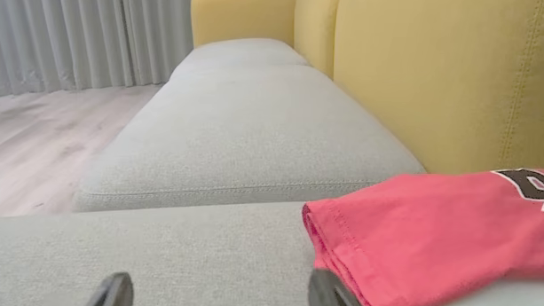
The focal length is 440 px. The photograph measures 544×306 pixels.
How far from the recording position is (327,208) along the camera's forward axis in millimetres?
316

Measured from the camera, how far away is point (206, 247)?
357mm

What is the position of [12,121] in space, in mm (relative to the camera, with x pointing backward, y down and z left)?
(-2667, -213, 1626)

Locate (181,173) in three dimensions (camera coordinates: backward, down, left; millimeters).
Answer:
(-645, 29, 133)

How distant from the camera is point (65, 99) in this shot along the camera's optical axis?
10.872 feet

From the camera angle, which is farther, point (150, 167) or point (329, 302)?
point (150, 167)

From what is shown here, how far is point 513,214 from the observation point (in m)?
0.291

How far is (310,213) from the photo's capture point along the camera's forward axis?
0.318 metres

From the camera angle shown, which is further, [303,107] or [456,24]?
[303,107]

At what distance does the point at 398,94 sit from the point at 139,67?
3162 millimetres

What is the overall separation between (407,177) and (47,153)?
6.566ft

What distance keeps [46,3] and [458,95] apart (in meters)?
3.688

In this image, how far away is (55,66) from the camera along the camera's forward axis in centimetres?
366.2

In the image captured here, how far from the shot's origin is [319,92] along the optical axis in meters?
1.076

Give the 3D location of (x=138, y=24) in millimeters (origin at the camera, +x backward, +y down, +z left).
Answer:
(-3631, -1006, 1059)

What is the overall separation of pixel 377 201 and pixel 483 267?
8.6cm

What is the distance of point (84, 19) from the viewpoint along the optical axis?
11.793 feet

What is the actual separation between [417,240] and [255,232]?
0.511ft

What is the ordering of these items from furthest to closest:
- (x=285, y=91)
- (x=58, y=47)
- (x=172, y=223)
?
(x=58, y=47) > (x=285, y=91) > (x=172, y=223)

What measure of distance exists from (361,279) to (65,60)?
3.919 metres

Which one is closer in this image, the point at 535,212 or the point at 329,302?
the point at 329,302

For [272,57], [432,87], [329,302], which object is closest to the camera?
[329,302]

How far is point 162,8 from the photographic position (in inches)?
142.57
